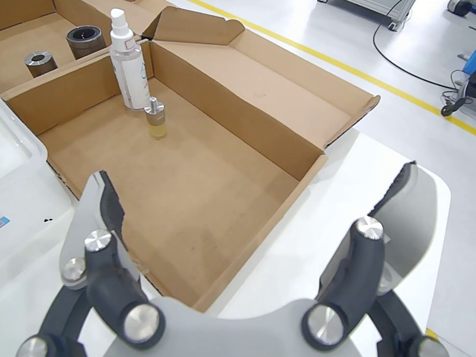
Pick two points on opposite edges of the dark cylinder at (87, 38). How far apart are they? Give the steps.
Real size ≈ 5.1 cm
Opposite edges: (69, 46), (101, 33)
Apparent size = √((101 − 69)² + (46 − 33)²) = 35 px
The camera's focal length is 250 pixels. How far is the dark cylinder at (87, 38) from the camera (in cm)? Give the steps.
Depth = focal length × real size / apparent size = 250 × 5.1 / 35 = 36.4 cm
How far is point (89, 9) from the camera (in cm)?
44.4
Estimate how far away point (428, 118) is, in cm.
155.8
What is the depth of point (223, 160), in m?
0.347
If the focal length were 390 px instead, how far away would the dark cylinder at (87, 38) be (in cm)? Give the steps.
Depth = focal length × real size / apparent size = 390 × 5.1 / 35 = 56.8 cm
